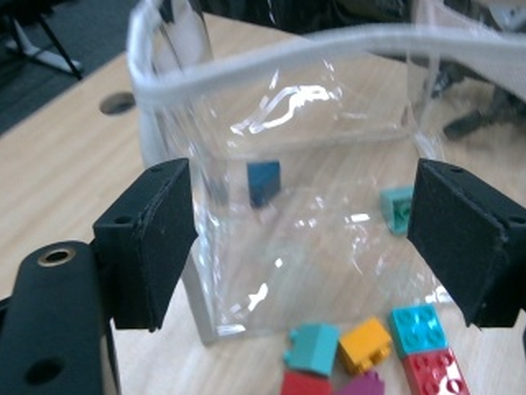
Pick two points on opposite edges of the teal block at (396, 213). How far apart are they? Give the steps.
Actual size ≈ 4.2 cm
Opposite edges: (396, 188), (396, 234)
Apparent size = 234 - 188 = 46 px
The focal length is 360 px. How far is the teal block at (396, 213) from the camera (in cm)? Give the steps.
Depth = focal length × actual size / apparent size = 360 × 4.2 / 46 = 32.9 cm
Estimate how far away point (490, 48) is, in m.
0.15
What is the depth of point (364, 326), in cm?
24.6
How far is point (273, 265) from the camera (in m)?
0.31
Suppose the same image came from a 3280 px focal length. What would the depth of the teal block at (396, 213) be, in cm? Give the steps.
Depth = focal length × actual size / apparent size = 3280 × 4.2 / 46 = 299.5 cm
